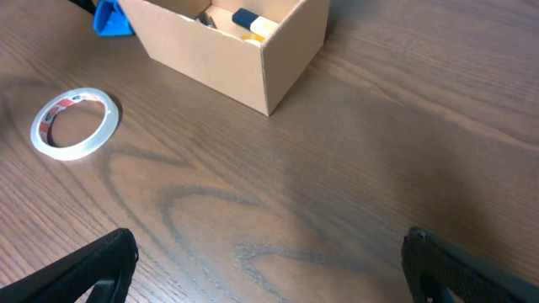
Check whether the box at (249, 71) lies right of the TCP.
no
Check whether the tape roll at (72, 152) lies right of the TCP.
no
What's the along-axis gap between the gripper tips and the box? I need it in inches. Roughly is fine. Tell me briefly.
Still 8 inches.
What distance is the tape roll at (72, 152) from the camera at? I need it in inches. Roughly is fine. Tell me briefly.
Maybe 12 inches.
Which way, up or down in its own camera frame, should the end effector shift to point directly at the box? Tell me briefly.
Move the hand up.
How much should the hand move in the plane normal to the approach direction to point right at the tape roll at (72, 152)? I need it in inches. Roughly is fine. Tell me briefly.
Go 8 inches to the left and 2 inches down.
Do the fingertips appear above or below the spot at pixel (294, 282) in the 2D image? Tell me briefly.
In the 2D image, the fingertips are above the spot at pixel (294, 282).
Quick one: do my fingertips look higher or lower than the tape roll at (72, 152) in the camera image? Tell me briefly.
The fingertips are lower in the camera image.
